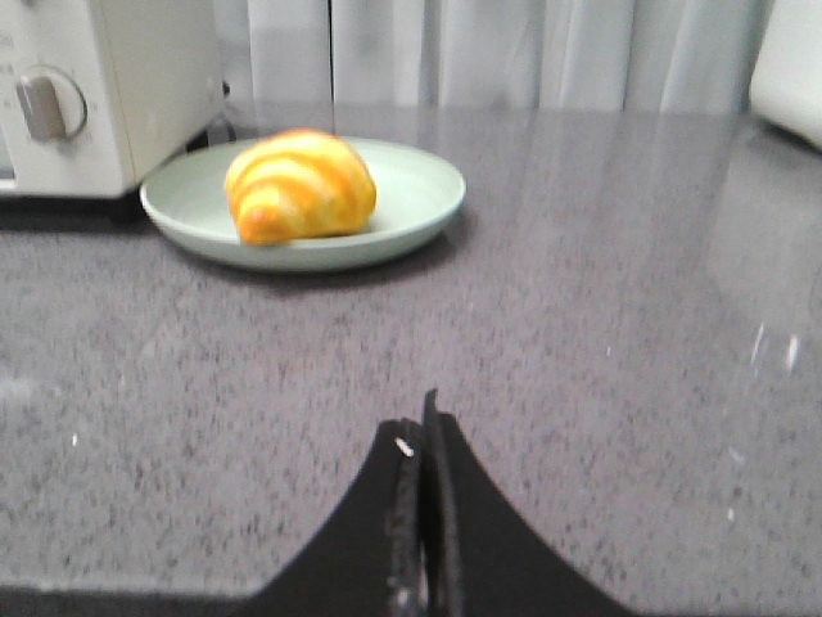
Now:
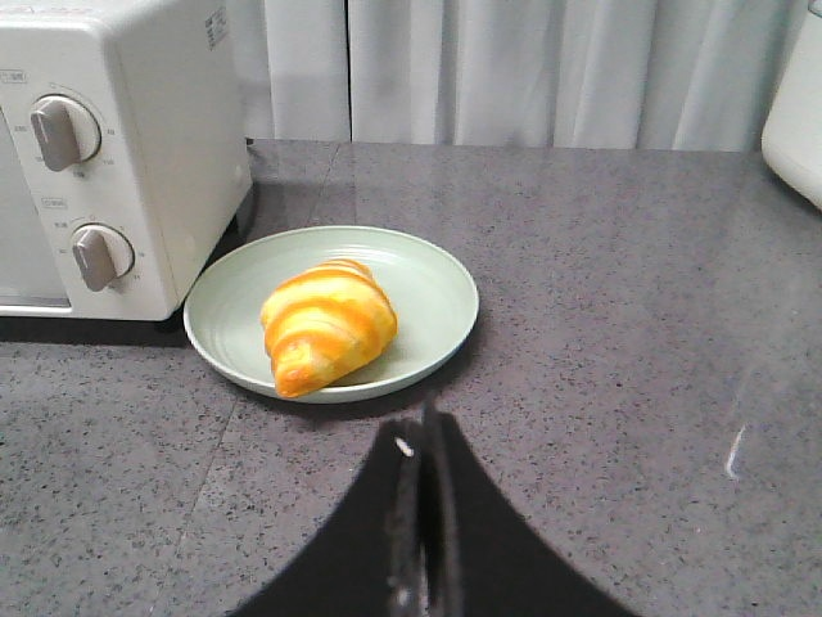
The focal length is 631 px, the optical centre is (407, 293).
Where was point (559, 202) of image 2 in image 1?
[547, 143]
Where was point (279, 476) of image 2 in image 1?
[240, 331]
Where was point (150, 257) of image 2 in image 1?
[104, 112]
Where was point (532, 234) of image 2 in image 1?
[520, 164]
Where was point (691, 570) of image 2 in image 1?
[715, 407]
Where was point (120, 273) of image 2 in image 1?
[69, 130]
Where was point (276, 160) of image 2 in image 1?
[253, 112]
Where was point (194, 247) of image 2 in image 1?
[156, 127]
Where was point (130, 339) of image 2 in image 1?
[81, 229]
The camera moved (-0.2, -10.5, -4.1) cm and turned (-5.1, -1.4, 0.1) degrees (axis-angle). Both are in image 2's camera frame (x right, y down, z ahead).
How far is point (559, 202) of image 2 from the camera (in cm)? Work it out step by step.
In image 1: (547, 143)
Lens distortion: small
Corrected for the turn = (547, 143) rotated by (5.1, 1.4, -0.1) degrees = (567, 81)
Shift in y = 81 - 202 = -121 px
Pixels from centre = 81 - 293 = -212 px
Depth = (focal length * move down - pixels from centre * move ahead) / shift = (631 * (-10.5) - (-212) * (-4.1)) / (-121) = (-6625.5 - 869.2) / (-121) = -7494.7 / (-121) = 61.9 cm
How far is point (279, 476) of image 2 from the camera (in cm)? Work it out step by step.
In image 1: (240, 331)
Lens distortion: small
Corrected for the turn = (240, 331) rotated by (5.1, 1.4, -0.1) degrees = (257, 275)
Shift in y = 275 - 476 = -201 px
Pixels from centre = 275 - 293 = -18 px
Depth = (focal length * move down - pixels from centre * move ahead) / shift = (631 * (-10.5) - (-18) * (-4.1)) / (-201) = (-6625.5 - 73.8) / (-201) = -6699.3 / (-201) = 33.3 cm
